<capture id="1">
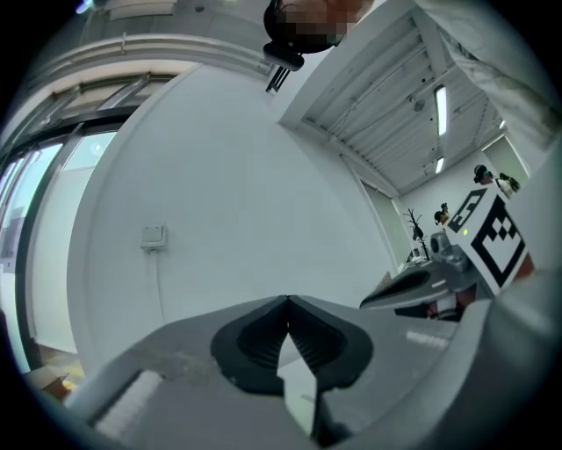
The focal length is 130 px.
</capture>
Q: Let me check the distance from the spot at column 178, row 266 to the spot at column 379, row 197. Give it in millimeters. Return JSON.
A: {"result_mm": 3479}
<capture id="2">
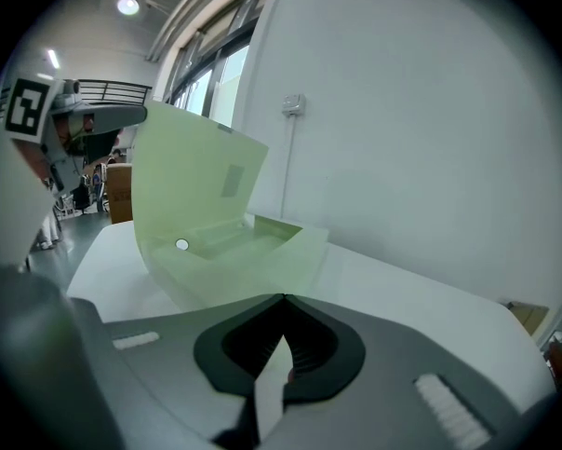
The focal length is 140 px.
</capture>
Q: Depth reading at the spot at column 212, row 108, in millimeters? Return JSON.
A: {"result_mm": 1207}
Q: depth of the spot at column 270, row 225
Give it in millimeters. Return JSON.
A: {"result_mm": 425}
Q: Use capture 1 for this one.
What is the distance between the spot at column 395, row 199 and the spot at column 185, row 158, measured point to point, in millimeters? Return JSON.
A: {"result_mm": 5057}
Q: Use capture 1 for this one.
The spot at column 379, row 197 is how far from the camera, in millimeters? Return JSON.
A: {"result_mm": 2625}
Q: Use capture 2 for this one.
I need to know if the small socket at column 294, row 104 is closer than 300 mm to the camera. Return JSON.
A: {"result": false}
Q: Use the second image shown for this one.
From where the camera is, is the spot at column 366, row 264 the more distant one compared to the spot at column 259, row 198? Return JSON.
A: {"result": false}
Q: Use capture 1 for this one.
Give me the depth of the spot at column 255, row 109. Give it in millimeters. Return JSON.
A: {"result_mm": 1024}
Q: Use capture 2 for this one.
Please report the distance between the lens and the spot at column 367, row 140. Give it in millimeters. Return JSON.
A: {"result_mm": 367}
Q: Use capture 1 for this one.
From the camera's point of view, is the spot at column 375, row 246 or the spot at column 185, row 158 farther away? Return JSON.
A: {"result": "spot at column 375, row 246"}
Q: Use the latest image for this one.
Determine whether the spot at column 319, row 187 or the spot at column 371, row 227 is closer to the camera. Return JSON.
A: {"result": "spot at column 371, row 227"}
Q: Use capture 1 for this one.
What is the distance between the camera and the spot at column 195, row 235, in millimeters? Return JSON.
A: {"result_mm": 416}
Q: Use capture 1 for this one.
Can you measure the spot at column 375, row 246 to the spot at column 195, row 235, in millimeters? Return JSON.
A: {"result_mm": 1406}
